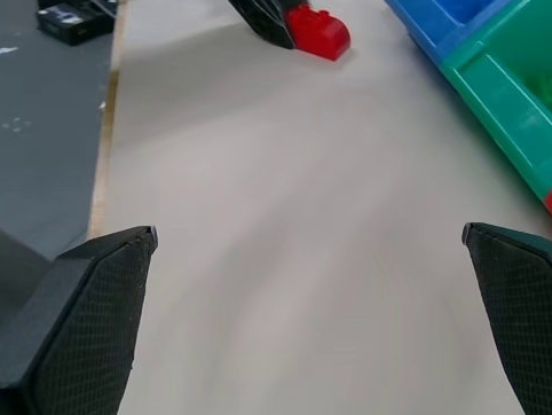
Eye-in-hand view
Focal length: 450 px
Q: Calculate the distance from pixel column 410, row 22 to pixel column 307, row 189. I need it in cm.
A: 16.9 centimeters
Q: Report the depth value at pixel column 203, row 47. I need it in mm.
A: 328 millimeters
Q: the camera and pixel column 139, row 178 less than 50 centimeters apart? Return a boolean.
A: True
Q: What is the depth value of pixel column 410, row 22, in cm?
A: 31.8 centimeters
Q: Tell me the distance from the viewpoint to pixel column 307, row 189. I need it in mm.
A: 231 millimeters
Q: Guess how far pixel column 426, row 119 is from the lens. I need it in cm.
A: 28.0 centimeters
